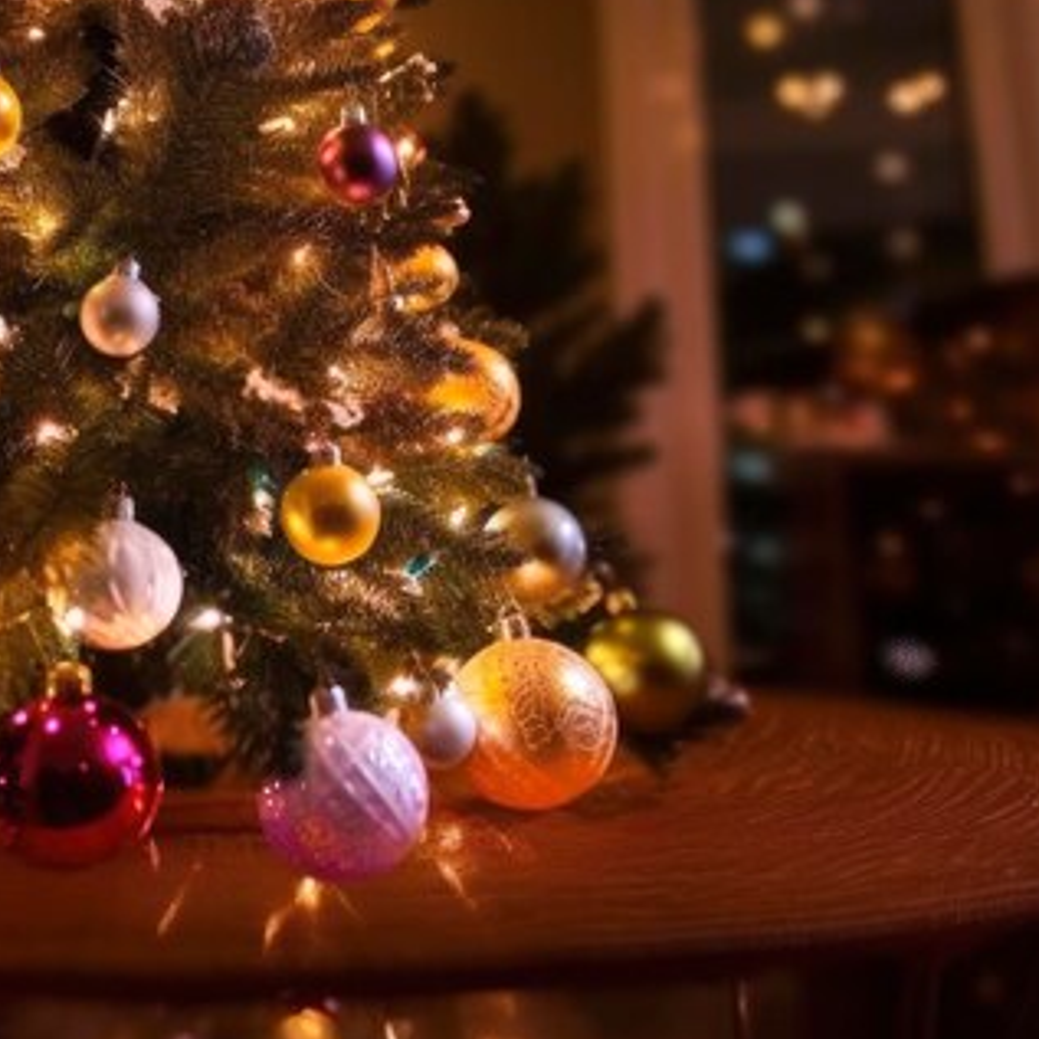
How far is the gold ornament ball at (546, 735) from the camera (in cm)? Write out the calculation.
Endpoints: (534, 636), (534, 812)
Actual size ~ 11.0 cm
Apparent size = 812 - 636 = 176 px
Focal length ~ 1230 px
Depth = focal length * actual size / apparent size = 1230 * 11.0 / 176 = 76.9 cm
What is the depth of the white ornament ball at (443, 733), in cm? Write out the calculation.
Endpoints: (419, 693), (464, 762)
Actual size ~ 5.0 cm
Apparent size = sqrt((464 - 419)**2 + (762 - 693)**2) = 82 px
Depth = focal length * actual size / apparent size = 1230 * 5.0 / 82 = 75.0 cm
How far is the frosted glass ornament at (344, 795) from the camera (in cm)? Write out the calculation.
Endpoints: (390, 719), (305, 872)
Actual size ~ 9.1 cm
Apparent size = sqrt((390 - 305)**2 + (872 - 719)**2) = 175 px
Depth = focal length * actual size / apparent size = 1230 * 9.1 / 175 = 64.0 cm
